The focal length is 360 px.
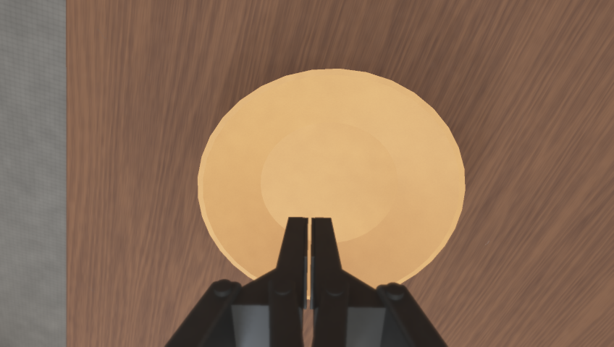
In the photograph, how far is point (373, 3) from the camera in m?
0.18

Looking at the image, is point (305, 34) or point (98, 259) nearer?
point (305, 34)

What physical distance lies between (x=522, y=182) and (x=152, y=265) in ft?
0.83

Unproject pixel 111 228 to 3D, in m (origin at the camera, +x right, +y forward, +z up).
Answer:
(-0.134, 0.249, -0.038)

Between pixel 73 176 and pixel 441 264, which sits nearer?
pixel 73 176

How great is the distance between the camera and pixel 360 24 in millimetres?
186

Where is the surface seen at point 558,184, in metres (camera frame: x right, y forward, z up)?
(0.154, 0.223, -0.007)

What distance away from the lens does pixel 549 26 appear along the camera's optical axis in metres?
0.18

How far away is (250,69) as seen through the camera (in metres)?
0.20

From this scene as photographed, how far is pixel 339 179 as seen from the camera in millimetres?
221

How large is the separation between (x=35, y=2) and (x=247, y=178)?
83.2cm

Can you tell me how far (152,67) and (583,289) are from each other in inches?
12.63

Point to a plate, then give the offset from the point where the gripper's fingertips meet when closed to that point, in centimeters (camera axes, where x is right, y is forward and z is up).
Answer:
(335,171), offset (1.6, 8.9, 2.6)

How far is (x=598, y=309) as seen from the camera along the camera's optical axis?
26.6 centimetres

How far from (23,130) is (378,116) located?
1.00 meters

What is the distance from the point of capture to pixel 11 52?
2.623 feet

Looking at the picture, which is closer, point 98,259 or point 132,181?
point 132,181

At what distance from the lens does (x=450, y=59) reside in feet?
0.63
